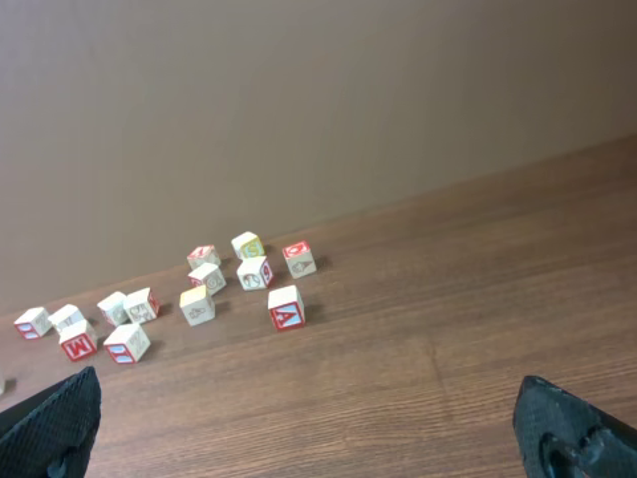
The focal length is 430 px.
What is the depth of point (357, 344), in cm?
38.1
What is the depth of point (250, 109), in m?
0.566
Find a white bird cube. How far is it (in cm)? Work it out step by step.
Pixel: (128, 343)
Opposite edges: (115, 331), (140, 356)
Size in pixels = √((140 − 115)² + (356 − 331)²) = 35 px
Real size ≈ 3.9 cm
Distance from the camera = focal length × real size ÷ size in pixels = 430 × 3.9 ÷ 35 = 47.9 cm
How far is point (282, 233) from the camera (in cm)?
64.4
